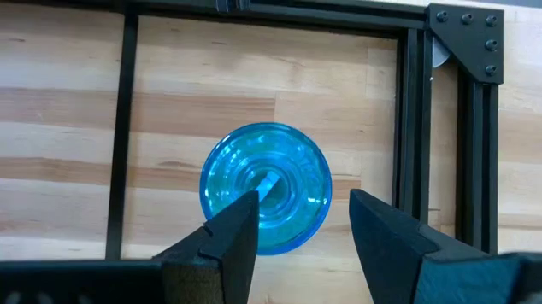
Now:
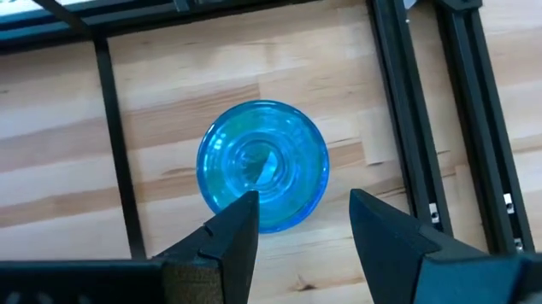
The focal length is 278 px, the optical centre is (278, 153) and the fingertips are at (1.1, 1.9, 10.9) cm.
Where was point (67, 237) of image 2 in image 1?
[45, 203]
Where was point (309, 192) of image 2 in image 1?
[307, 221]
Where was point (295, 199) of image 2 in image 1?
[292, 227]
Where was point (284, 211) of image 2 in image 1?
[280, 236]
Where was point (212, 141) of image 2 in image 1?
[224, 150]
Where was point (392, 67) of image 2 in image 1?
[407, 117]
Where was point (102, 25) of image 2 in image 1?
[139, 3]
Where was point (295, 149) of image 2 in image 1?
[301, 178]
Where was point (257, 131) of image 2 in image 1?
[268, 153]
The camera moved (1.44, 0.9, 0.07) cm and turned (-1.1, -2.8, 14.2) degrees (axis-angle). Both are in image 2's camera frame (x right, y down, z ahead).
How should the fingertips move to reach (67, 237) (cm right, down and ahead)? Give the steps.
In image 1: (45, 203)
Lens distortion: small
Corrected for the turn = (45, 203) rotated by (1.1, 2.8, -14.2) degrees = (86, 247)
Parallax in x = 86 − 67 = 19 px
Pixels from centre = 86 − 278 = -192 px
Depth = (focal length × move right − pixels from centre × move ahead) / parallax = (278 × 1.44 − (-192) × 0.07) / 19 = (400.32 − (-13.44)) / 19 = 413.76 / 19 = 21.8 cm
Right of the camera ≈ -16.8 cm
Down from the camera ≈ 6.7 cm
From the fingertips = (right, down, depth) − fingertips = (-16.8, 6.7, 21.8) − (1.1, 1.9, 10.9) = (-17.9, 4.8, 10.9) cm
Between the fingers? no
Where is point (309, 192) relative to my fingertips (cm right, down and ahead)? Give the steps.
In image 1: (307, 221)
Lens distortion: small
Corrected for the turn = (307, 221) rotated by (1.1, 2.8, -14.2) degrees = (336, 205)
Parallax in x = 336 − 309 = 27 px
Pixels from centre = 336 − 278 = 58 px
Depth = (focal length × move right − pixels from centre × move ahead) / parallax = (278 × 1.44 − 58 × 0.07) / 27 = (400.32 − 4.06) / 27 = 396.26 / 27 = 14.7 cm
Right of the camera = (x − centre x) × depth / focal length = (309 − 278) × 14.7 / 278 = 1.6 cm
Down from the camera = (y − centre y) × depth / focal length = (192 − 153) × 14.7 / 278 = 2.1 cm
From the fingertips = (right, down, depth) − fingertips = (1.6, 2.1, 14.7) − (1.1, 1.9, 10.9) = (0.5, 0.2, 3.8) cm
Between the fingers? no
